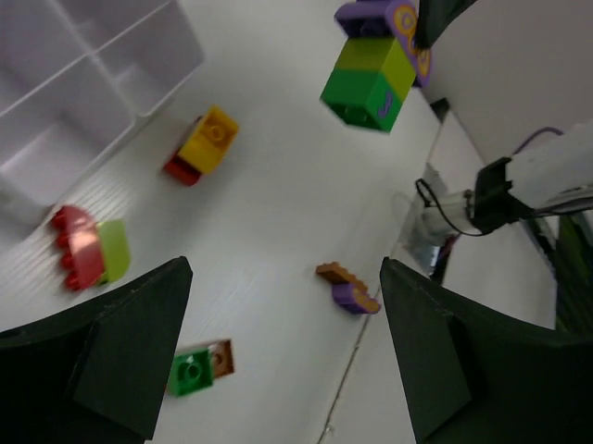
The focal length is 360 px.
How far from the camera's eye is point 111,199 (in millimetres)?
310

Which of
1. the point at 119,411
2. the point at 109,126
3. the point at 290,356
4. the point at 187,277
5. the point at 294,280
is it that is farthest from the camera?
the point at 294,280

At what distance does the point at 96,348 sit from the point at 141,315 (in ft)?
0.07

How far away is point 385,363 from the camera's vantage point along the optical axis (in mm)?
483

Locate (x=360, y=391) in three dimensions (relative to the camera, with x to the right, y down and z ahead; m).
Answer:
(0.075, 0.208, 0.443)

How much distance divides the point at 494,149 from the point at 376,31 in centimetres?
74.1

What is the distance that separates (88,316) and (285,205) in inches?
13.86

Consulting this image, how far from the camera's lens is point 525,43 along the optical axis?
64.5 cm

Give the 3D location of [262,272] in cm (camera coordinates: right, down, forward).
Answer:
(-4.0, 5.4, 39.3)

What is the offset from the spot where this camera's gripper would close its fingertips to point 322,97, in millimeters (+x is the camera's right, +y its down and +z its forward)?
(19, -87, 50)

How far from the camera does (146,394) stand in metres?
0.11

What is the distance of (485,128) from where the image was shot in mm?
787

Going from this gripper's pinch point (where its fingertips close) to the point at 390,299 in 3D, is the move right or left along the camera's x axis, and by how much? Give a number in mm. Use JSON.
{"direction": "right", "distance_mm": 40}

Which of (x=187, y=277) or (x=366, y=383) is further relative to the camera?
(x=366, y=383)

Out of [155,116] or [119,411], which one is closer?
[119,411]

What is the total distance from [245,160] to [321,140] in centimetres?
13.6

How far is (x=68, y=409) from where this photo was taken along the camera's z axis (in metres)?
0.07

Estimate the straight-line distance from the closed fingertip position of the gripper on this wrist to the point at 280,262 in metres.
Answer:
0.26

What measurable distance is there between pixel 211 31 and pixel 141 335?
1.334 ft

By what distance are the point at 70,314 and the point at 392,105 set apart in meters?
0.17

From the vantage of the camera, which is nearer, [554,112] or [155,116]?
[155,116]

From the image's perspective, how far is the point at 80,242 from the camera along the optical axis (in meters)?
0.26

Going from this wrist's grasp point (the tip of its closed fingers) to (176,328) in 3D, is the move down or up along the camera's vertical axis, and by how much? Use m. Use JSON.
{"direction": "down", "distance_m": 0.021}

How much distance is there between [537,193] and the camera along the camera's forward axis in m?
0.47

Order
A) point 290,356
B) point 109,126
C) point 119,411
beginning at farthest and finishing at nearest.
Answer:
1. point 290,356
2. point 109,126
3. point 119,411

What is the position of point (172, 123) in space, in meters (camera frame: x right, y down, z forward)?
(-0.127, -0.099, 0.361)

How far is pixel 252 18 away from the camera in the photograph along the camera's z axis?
46.5 cm
